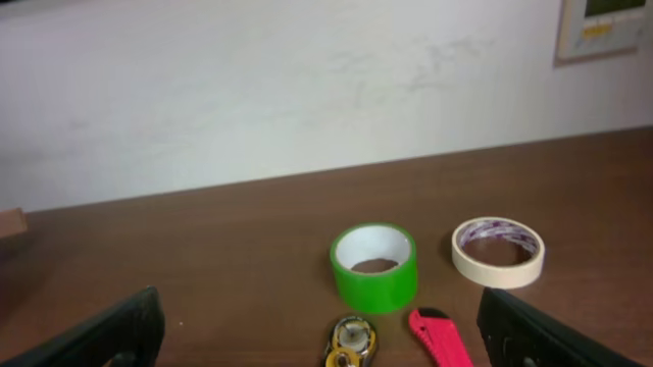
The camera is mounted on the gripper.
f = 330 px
**Splitting the photo into two halves along a vertical line through the gripper, is the red box cutter found in the right or left part?**
right

**Where would you grab the red box cutter, its left or right side, to pull it out toward the nearest side edge of the image?**
right

